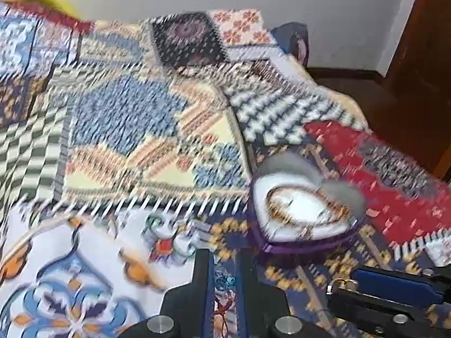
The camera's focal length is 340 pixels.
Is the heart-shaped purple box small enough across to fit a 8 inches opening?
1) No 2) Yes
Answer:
2
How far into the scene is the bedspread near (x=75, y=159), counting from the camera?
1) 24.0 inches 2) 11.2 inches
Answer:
2
